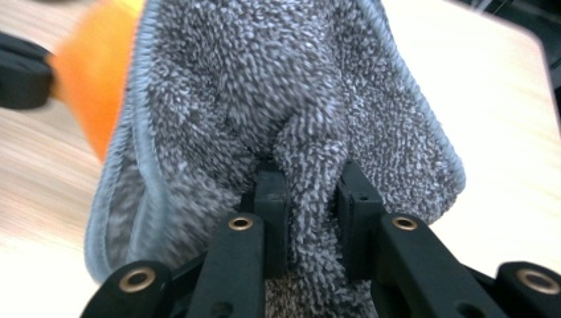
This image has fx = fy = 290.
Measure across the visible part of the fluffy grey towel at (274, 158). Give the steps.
Physical span ≈ 12.5 cm
Opposite edges: (107, 158), (459, 158)
Apparent span = 459 − 107 = 352 px
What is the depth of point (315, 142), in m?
0.09
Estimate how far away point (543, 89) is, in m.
0.31
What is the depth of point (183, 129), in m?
0.09
